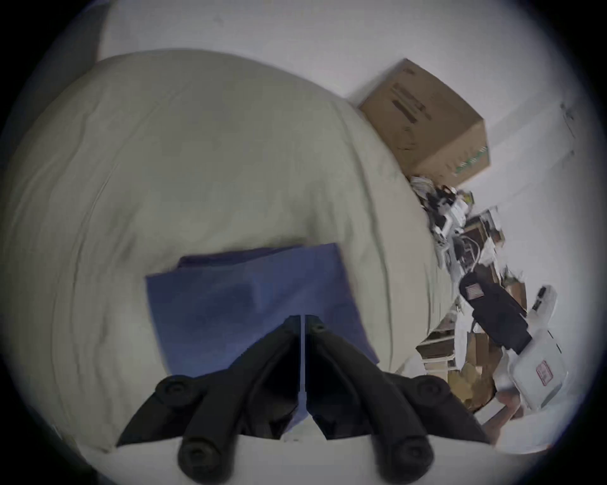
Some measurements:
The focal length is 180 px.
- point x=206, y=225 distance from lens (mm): 186
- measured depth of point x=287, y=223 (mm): 248
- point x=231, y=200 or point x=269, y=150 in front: point x=231, y=200
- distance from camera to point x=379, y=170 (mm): 530
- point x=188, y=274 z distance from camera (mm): 150
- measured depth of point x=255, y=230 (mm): 218
